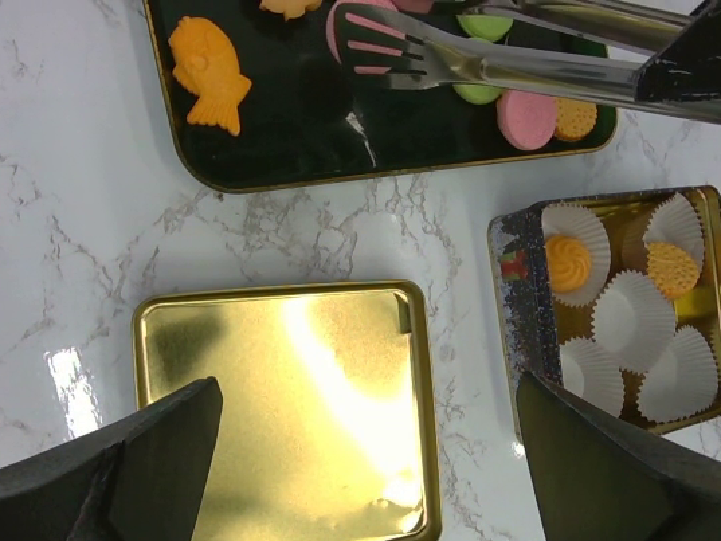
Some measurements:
> Would shifting the orange fish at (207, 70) to the left, in the camera's view, reduce its clearance from the round orange cookie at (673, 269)?
No
> To touch the orange fish and then the round orange cookie, should the gripper travel to the right or left?
Right
> Which vertical rule-of-thirds line is the orange swirl farther from: left or right?
Left
> If the left side of the image is trimmed away right up to the gripper, is the orange swirl removed?
No
